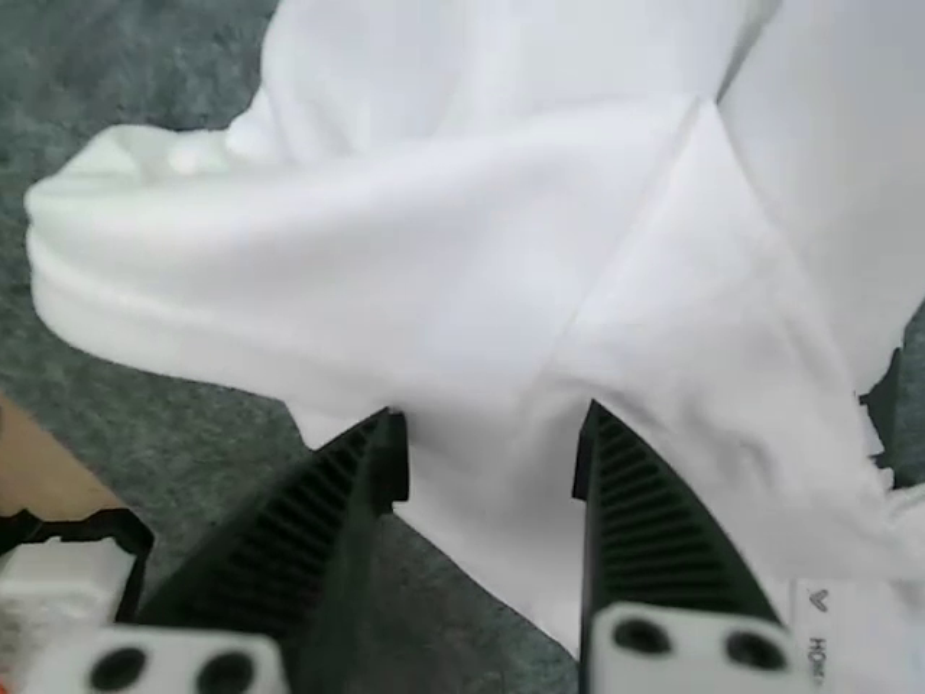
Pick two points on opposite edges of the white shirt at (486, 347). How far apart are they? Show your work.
Actual span ≈ 18.4 cm
Edge pixels: (77, 347), (896, 347)
Apparent span = 896 - 77 = 819 px
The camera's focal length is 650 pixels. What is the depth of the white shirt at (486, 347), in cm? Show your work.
Depth = focal length × actual span / apparent span = 650 × 18.4 / 819 = 14.6 cm
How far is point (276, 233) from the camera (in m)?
0.131
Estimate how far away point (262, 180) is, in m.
0.129
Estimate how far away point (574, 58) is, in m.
0.119
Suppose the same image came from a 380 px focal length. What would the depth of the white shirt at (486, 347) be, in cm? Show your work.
Depth = focal length × actual span / apparent span = 380 × 18.4 / 819 = 8.5 cm
